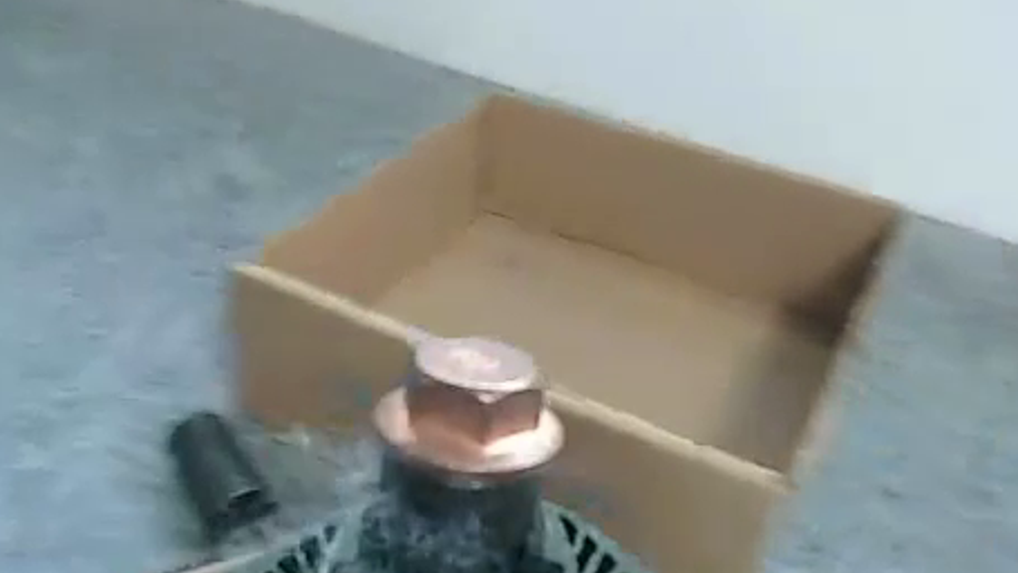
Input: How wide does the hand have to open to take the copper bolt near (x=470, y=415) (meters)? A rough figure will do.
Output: 0.02
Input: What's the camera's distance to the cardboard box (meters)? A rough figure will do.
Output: 0.37
